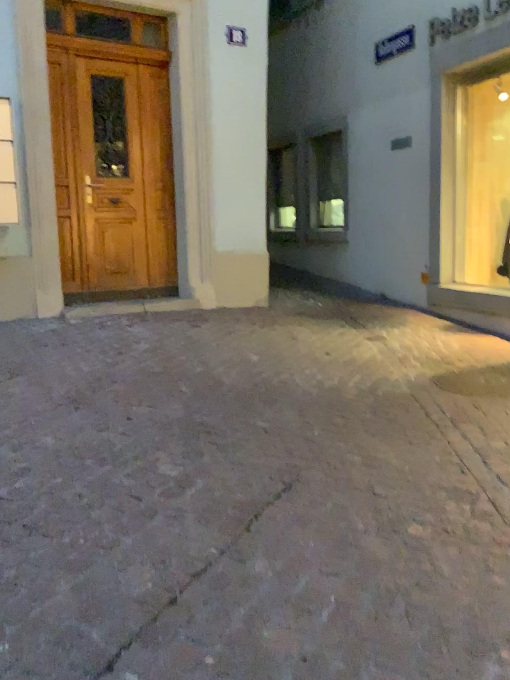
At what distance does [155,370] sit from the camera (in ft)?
14.2

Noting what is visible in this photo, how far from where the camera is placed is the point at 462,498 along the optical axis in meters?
2.90

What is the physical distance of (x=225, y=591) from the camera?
86.0 inches

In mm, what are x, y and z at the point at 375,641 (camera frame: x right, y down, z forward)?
(334, 834, 1988)

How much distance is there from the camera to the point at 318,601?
216 centimetres

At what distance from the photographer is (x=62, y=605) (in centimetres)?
207

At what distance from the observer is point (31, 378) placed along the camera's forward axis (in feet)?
13.3

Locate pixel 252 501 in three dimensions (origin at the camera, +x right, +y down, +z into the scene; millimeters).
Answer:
(-11, 626, 2776)

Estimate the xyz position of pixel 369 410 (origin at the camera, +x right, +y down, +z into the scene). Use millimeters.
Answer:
(624, 390, 3885)

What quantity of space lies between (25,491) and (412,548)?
4.77 ft

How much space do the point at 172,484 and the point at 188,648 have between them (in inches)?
39.2

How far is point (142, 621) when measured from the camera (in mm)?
2016

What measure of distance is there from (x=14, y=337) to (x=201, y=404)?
70.1 inches

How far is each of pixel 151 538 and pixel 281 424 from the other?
128 cm

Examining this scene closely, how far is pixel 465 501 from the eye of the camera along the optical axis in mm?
2867

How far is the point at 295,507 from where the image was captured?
274 cm
